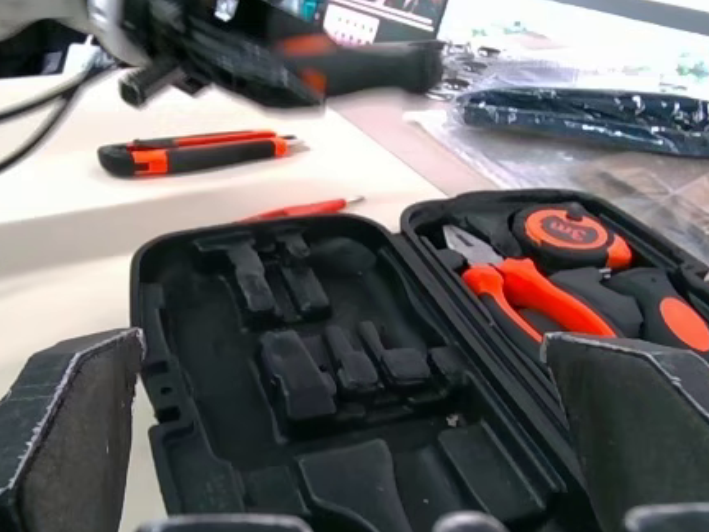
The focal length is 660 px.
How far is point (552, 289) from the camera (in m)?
0.315
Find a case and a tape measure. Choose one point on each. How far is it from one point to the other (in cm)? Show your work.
Case: pixel (333, 383), depth ≈ 27.2 cm
Tape measure: pixel (563, 237), depth ≈ 36.2 cm
Difference in the image plane ≈ 15.1 cm
Depth difference = 36.2 − 27.2 = 9.0 cm
Distance = √(difference in the image plane² + depth difference²) = √(15.1² + 9.0²) = 17.6 cm
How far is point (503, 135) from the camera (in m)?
0.547
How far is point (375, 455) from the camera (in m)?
0.234
